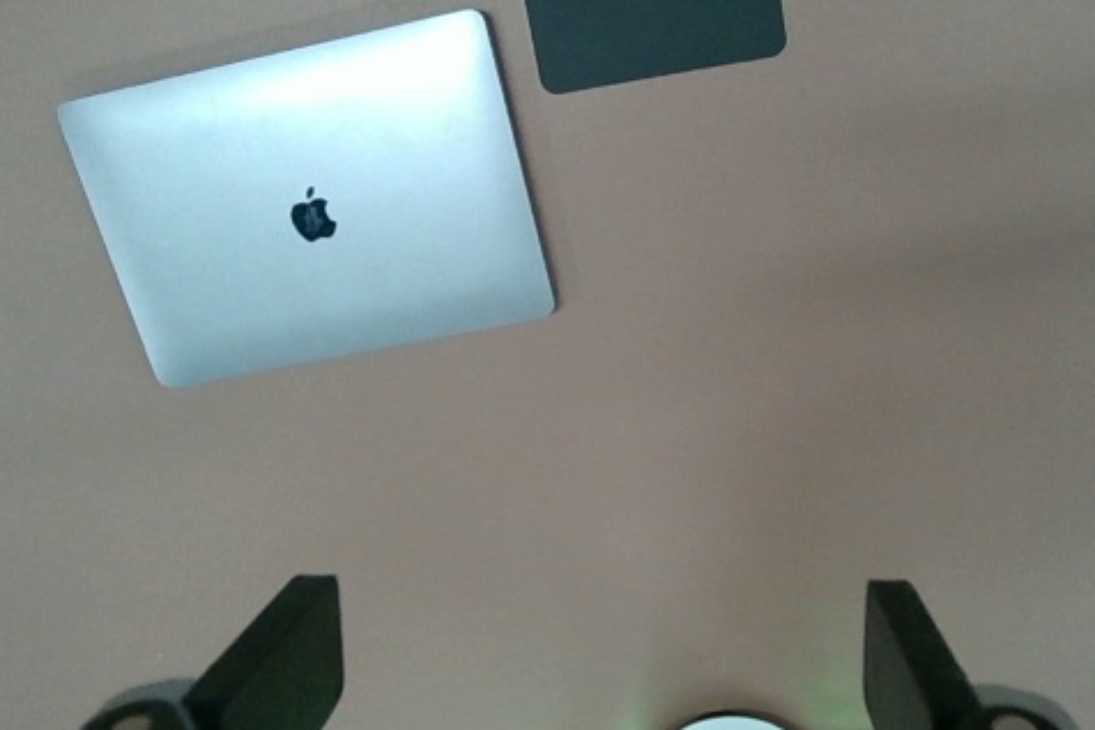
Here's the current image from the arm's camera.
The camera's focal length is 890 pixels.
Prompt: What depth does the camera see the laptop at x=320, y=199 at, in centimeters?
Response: ~61.3 cm.

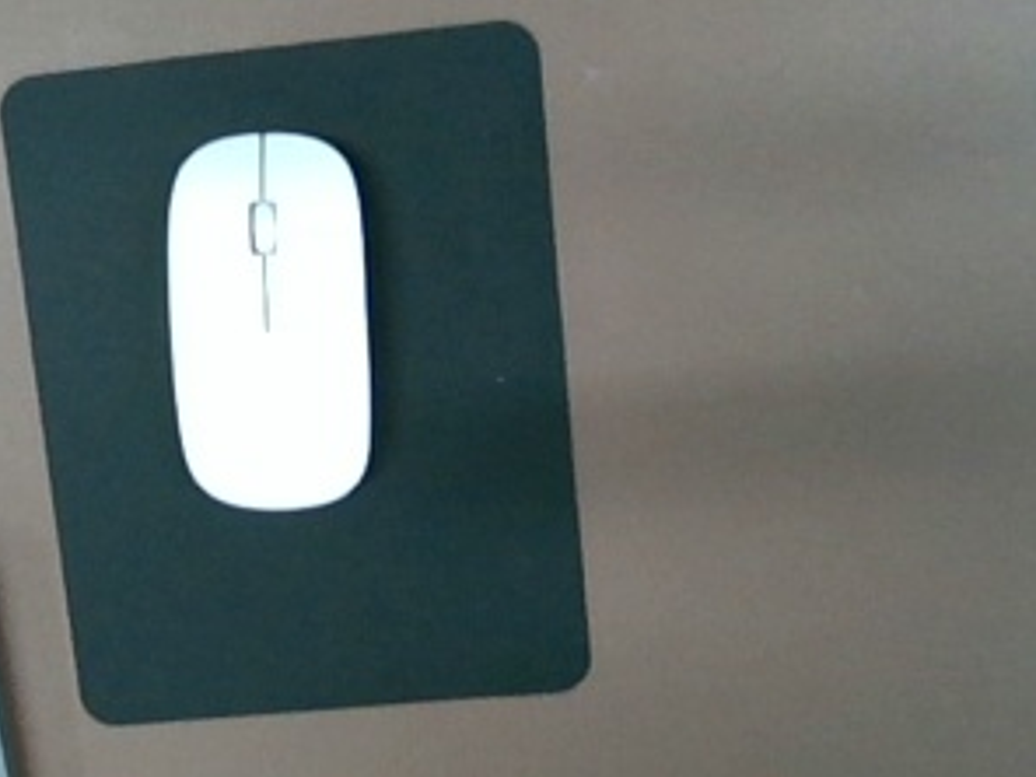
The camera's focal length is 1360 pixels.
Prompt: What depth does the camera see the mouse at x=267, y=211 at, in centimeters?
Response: ~39.7 cm.

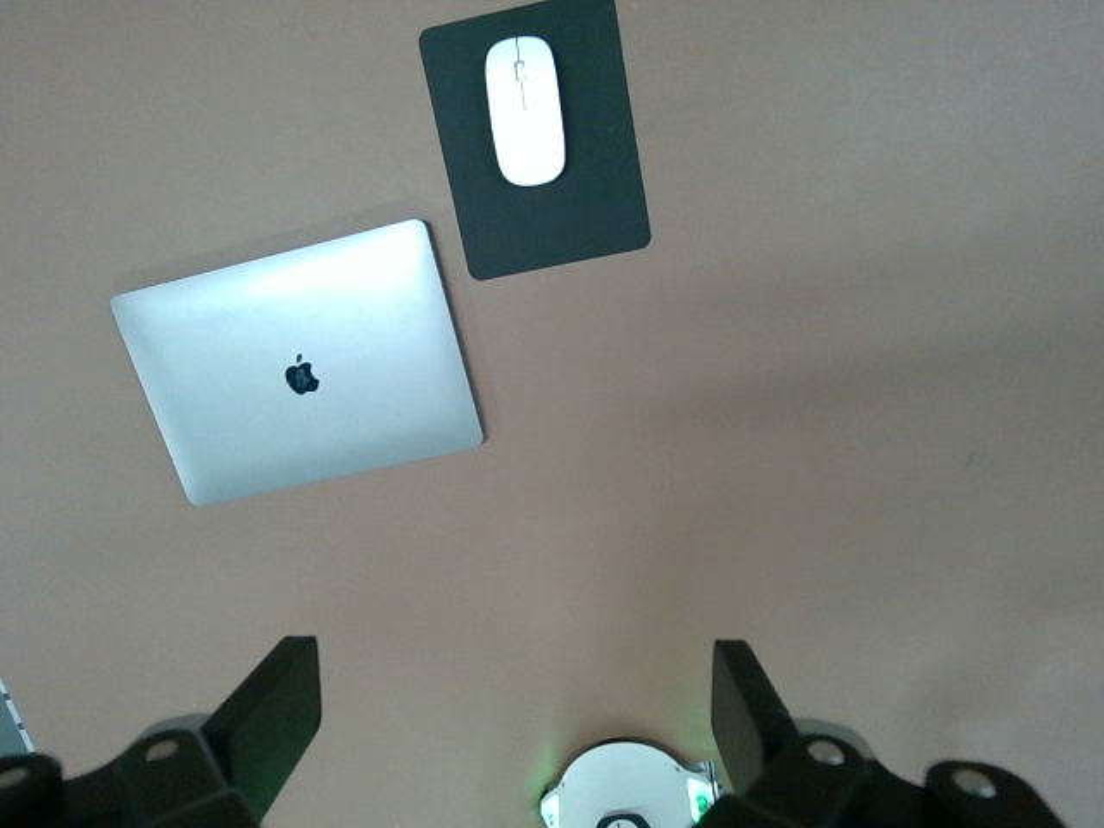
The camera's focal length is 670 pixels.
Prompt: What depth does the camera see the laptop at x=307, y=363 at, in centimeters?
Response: ~61.7 cm.

